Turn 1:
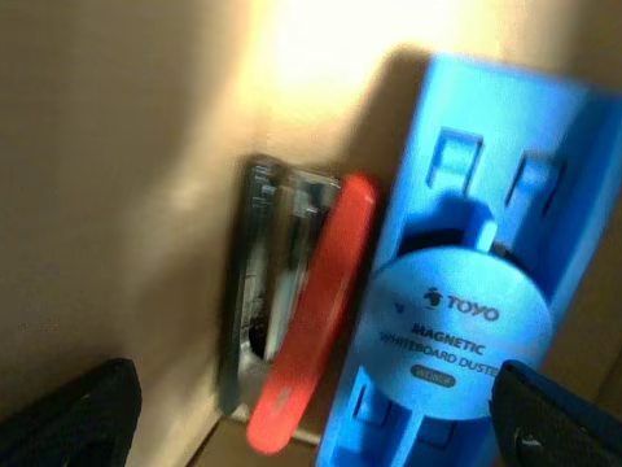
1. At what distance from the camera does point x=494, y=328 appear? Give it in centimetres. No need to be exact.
10 cm
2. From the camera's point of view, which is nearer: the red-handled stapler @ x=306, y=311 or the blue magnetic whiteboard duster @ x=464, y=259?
the blue magnetic whiteboard duster
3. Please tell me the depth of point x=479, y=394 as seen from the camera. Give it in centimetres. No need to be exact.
11 cm
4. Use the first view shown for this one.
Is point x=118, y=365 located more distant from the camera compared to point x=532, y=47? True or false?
false
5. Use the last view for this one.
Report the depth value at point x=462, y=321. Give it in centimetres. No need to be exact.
10 cm
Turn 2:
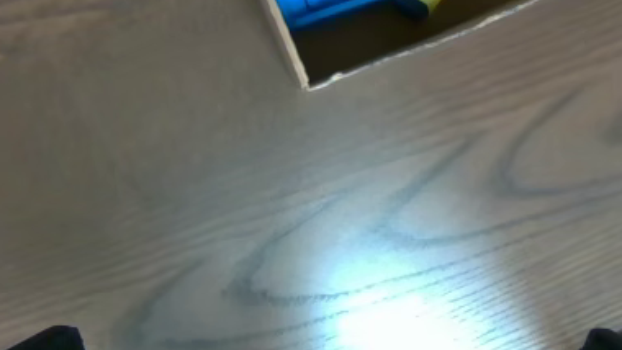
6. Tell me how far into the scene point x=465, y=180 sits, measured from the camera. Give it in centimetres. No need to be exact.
39 cm
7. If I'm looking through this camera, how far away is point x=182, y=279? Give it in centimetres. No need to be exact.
39 cm
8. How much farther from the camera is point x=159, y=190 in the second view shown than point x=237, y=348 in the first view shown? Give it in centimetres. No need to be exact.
23 cm
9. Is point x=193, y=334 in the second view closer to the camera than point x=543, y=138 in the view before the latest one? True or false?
false
